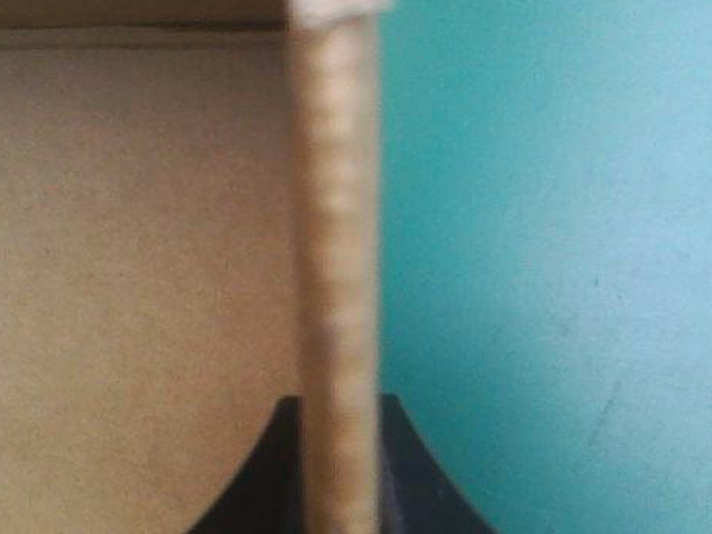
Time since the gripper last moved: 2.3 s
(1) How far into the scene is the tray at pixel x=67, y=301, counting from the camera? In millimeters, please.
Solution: roughly 179 mm
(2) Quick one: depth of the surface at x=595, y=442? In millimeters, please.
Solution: roughly 286 mm
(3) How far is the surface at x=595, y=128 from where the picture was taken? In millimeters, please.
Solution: roughly 314 mm
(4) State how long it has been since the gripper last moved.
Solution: 2.3 s
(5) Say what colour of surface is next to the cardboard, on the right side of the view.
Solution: A teal or blue-green surface.
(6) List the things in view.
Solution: I see a brown cardboard box with a blurry corrugated edge, a teal surface, and dark gripper parts at the bottom.
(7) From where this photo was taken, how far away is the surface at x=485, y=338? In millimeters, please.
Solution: roughly 306 mm
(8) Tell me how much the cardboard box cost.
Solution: I can't tell what the cardboard box cost from a photo.
